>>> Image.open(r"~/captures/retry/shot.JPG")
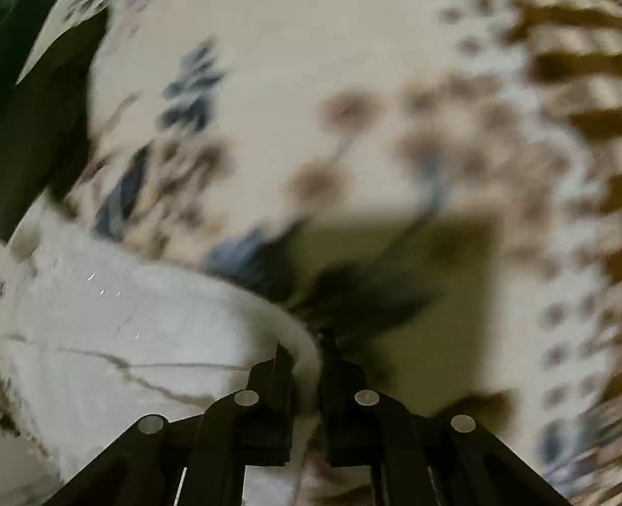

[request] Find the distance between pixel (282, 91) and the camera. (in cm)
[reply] 14.0
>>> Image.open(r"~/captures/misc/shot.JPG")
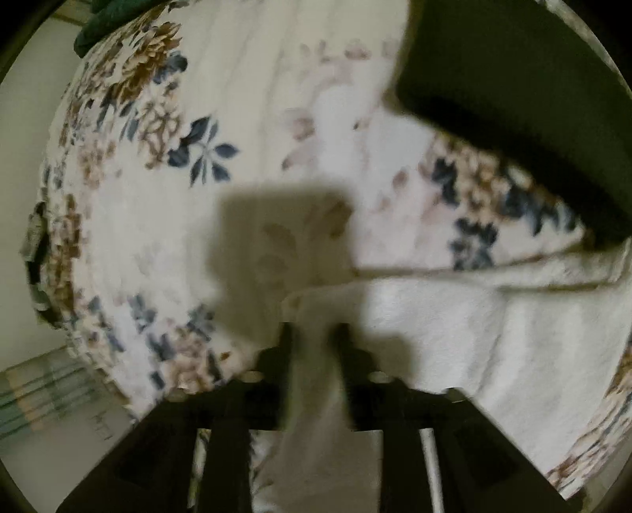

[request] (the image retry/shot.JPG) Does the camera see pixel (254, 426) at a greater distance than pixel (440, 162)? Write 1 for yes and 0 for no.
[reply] 0
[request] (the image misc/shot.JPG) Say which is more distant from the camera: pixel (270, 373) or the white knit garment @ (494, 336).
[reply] white knit garment @ (494, 336)
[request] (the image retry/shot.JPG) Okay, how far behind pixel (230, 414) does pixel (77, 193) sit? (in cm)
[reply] 15.2
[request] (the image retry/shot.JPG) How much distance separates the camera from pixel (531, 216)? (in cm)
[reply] 10.2
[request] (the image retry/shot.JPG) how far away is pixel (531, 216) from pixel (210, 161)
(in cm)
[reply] 15.8
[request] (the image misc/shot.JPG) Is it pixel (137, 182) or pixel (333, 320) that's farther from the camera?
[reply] pixel (137, 182)
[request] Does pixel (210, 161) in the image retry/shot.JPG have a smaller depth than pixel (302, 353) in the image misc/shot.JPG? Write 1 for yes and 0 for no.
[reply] 0
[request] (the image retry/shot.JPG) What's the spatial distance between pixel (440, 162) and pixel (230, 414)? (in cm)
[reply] 11.7
